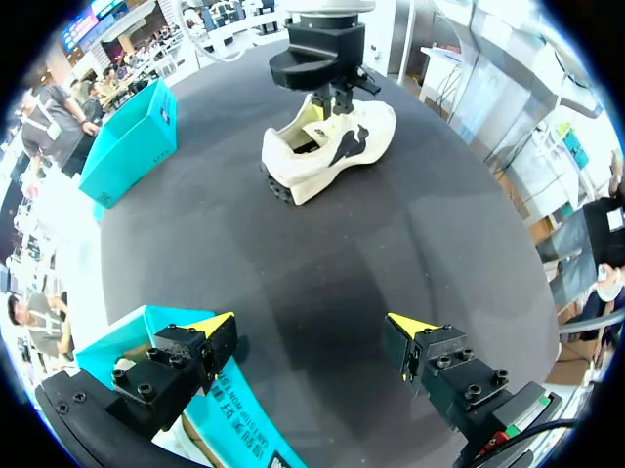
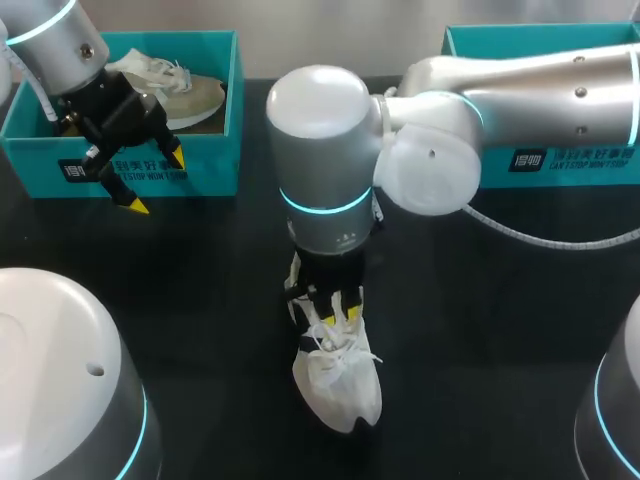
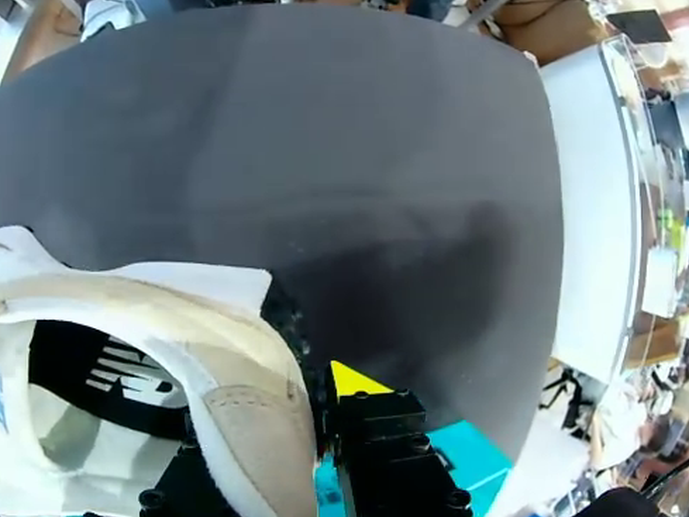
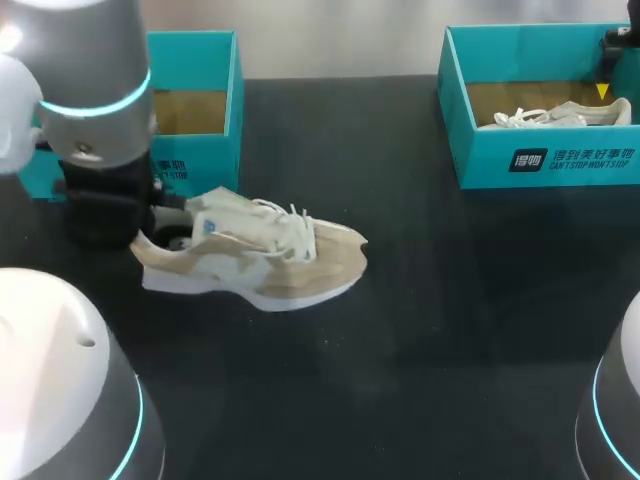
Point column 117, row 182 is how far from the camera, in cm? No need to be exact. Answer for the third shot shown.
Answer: 26
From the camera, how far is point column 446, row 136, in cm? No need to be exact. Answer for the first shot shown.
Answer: 37
